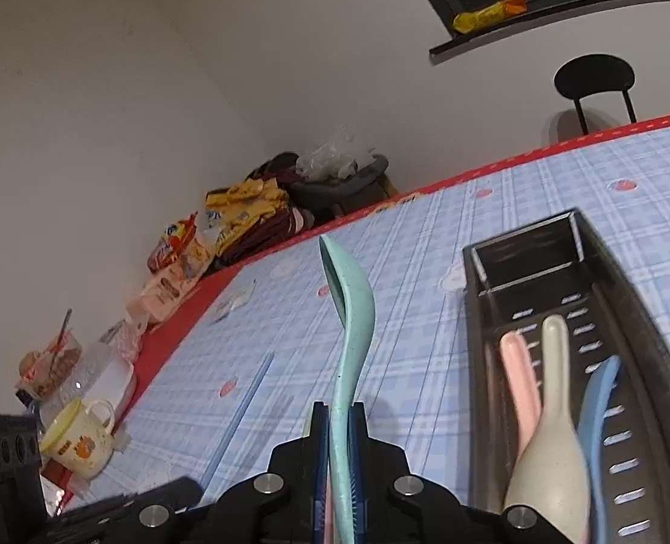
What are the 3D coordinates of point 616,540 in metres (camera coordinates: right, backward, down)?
(0.117, -0.087, 0.105)

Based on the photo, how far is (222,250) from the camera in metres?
0.930

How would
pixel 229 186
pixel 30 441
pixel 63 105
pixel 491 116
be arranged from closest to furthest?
pixel 30 441
pixel 63 105
pixel 491 116
pixel 229 186

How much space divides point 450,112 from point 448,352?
1.088 metres

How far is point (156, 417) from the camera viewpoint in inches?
16.52

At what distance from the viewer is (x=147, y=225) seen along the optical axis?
3.168 ft

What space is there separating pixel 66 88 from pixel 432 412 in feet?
4.066

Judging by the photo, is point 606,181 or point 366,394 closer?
point 366,394

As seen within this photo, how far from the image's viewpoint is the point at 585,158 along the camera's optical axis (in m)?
0.358

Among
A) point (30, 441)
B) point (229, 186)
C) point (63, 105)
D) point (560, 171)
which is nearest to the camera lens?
point (30, 441)

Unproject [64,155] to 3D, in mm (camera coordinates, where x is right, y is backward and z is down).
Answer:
(-736, -787, -348)

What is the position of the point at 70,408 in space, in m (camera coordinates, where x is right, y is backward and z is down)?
(-0.368, -0.390, 0.176)

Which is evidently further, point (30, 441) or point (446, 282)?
point (446, 282)

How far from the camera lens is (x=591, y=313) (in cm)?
19.6

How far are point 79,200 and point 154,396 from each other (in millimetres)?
654

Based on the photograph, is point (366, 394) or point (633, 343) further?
point (366, 394)

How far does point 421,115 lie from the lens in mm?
1154

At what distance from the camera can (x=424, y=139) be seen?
119.7 cm

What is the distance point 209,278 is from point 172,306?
117 mm

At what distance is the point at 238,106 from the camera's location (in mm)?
1356

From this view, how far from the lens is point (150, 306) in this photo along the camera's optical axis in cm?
79.3

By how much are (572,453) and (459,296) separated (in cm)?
18.7

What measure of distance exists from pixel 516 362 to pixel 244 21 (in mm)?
1440
